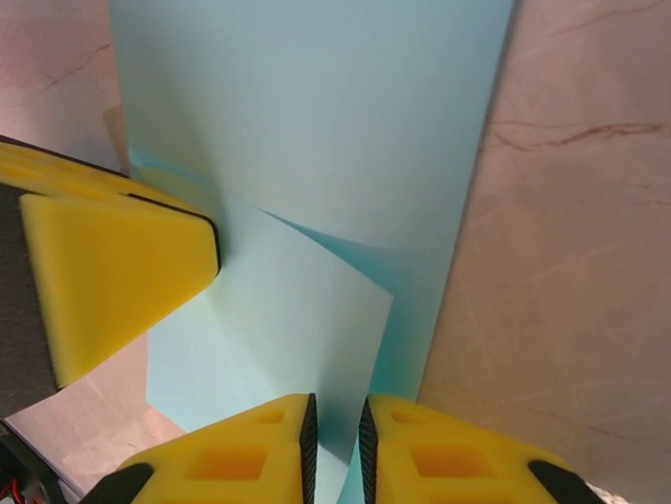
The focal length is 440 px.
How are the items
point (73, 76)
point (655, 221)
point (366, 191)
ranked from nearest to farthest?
point (655, 221), point (366, 191), point (73, 76)

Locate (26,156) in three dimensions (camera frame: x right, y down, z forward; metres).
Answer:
(-0.072, -0.022, 0.101)

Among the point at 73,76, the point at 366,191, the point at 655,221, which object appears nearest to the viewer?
the point at 655,221

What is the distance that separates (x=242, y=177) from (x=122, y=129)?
0.047m

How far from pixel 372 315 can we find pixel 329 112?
4.0 cm

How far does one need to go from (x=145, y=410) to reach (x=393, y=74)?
0.566 ft

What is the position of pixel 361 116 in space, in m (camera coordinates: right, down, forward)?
(0.005, -0.024, 0.078)

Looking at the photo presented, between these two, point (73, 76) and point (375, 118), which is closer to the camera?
point (375, 118)

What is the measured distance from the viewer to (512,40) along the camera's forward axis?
0.198 ft

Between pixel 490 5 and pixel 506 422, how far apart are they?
71 mm

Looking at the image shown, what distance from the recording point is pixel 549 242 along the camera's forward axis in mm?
67

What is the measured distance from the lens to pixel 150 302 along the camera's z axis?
3.54 inches

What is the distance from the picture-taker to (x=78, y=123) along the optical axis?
13.5cm

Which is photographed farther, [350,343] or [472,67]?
[350,343]

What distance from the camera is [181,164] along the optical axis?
0.366 ft

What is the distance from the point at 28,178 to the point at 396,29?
0.072 metres

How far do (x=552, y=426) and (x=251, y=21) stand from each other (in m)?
0.093

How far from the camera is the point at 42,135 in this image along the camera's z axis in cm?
15.1

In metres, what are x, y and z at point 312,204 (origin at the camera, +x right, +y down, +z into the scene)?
(-0.005, -0.010, 0.092)

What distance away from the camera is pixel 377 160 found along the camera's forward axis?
0.079 meters

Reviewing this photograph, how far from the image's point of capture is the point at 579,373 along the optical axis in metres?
0.072

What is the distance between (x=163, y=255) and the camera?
3.60 inches

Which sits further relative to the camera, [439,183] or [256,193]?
[256,193]
